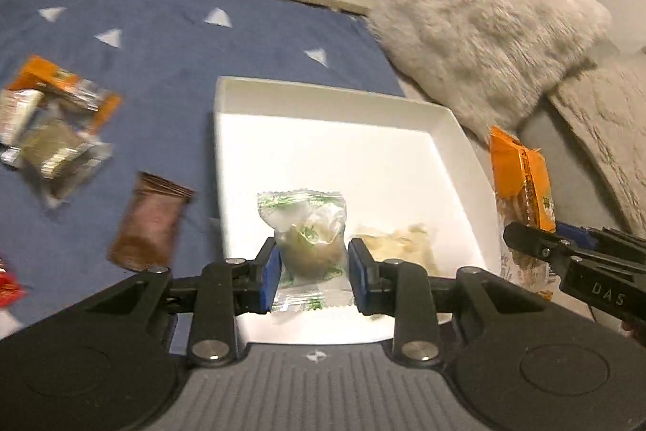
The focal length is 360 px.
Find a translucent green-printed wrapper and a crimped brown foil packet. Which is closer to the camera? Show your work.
Translucent green-printed wrapper: at (306, 220), depth ~ 14.8 cm
Crimped brown foil packet: at (145, 240), depth ~ 27.3 cm
Depths: 14.8 < 27.3
Closer to the camera: translucent green-printed wrapper
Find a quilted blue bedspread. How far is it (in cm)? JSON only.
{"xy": [156, 44], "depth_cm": 40.2}
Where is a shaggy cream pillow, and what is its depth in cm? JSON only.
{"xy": [486, 19], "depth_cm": 47.3}
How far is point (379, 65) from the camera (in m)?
0.555
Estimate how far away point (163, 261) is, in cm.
27.2
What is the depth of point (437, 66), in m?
0.547
